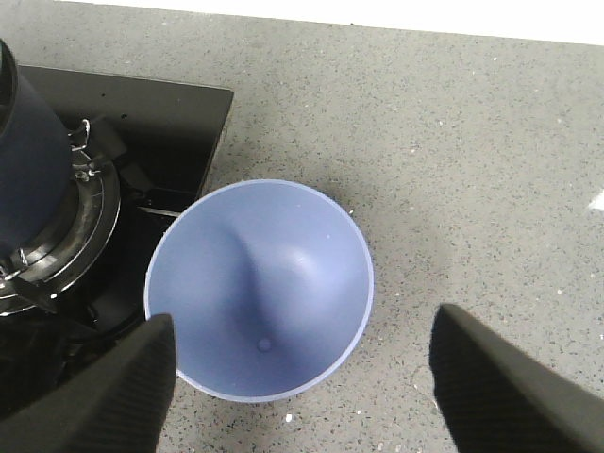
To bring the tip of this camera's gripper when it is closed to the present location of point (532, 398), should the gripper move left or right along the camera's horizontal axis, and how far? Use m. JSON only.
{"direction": "right", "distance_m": 0.035}

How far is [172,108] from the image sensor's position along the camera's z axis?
0.46 metres

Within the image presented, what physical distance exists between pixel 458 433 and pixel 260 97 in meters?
0.40

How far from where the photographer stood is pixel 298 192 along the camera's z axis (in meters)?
0.33

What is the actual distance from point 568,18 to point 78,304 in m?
0.52

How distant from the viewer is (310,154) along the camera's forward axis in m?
0.42

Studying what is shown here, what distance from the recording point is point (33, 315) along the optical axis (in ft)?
1.22

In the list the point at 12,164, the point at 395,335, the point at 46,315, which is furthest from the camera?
the point at 46,315

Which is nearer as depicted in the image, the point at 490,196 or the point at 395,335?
the point at 395,335

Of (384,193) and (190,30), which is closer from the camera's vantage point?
(384,193)

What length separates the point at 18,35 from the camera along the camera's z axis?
0.52 m

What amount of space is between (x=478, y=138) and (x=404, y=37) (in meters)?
0.14

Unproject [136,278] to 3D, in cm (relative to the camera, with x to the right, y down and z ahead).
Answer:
(-13.9, 5.1, 38.0)

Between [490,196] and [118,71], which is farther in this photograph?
[118,71]

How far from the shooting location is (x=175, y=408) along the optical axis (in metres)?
0.34

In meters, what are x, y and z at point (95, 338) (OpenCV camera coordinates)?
(-0.162, 0.094, 0.360)

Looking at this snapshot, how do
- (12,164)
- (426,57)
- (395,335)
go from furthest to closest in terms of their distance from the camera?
(426,57) > (395,335) > (12,164)

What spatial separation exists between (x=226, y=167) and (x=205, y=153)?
2.5 cm

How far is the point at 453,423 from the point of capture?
105 mm

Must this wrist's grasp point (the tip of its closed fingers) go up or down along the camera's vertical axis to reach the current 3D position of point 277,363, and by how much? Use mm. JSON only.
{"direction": "down", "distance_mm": 70}

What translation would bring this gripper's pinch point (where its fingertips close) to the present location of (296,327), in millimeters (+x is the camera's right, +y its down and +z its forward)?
(-7, 51, 228)

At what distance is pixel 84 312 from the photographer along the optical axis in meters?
0.37

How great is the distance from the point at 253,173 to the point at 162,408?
1.073 ft

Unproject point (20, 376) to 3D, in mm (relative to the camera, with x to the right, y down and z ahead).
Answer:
(-215, 120, 351)

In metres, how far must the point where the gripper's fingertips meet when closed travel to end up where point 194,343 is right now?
0.22

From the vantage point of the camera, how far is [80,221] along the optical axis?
393 mm

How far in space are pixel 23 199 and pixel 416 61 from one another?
36.4 centimetres
